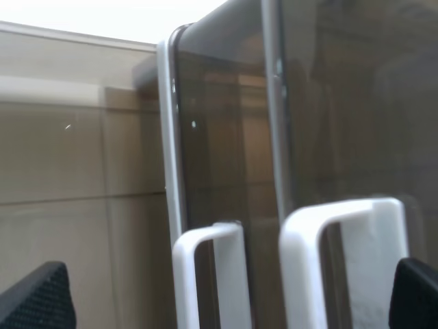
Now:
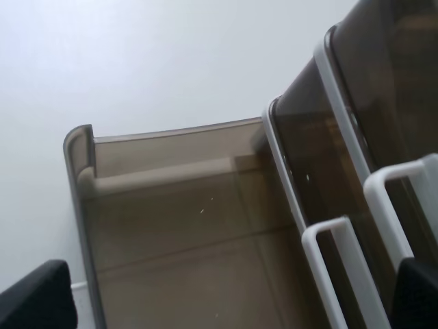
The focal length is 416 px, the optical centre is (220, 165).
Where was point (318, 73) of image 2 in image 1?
[259, 10]
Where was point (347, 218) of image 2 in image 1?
[240, 227]
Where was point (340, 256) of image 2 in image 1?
[217, 274]
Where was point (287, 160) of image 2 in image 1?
[179, 120]
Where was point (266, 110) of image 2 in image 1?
[166, 37]
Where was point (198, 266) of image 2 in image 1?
[17, 228]
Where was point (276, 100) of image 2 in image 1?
[182, 28]
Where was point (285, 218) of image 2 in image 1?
[154, 181]
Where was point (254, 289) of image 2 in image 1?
[91, 266]
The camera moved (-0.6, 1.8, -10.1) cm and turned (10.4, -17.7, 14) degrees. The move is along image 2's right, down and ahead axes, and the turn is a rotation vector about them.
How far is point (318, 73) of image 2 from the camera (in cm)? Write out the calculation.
In image 1: (259, 10)
Lens distortion: small
With the camera's turn undone = (259, 10) rotated by (-10.4, 17.7, -14) degrees = (359, 63)
Shift in x = 359 - 318 = 41 px
Pixels from centre = 359 - 220 = 139 px
Depth = (focal length * move right - pixels from centre * move ahead) / shift = (416 * (-0.6) - 139 * (-10.1)) / 41 = (-249.6 - (-1403.9)) / 41 = 1154.3 / 41 = 28.2 cm
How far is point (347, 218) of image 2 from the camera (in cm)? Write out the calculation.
In image 1: (240, 227)
Lens distortion: small
With the camera's turn undone = (240, 227) rotated by (-10.4, 17.7, -14) degrees = (405, 290)
Shift in y = 290 - 218 = 72 px
Pixels from centre = 290 - 165 = 125 px
Depth = (focal length * move down - pixels from centre * move ahead) / shift = (416 * 1.8 - 125 * (-10.1)) / 72 = (748.8 - (-1262.5)) / 72 = 2011.3 / 72 = 27.9 cm
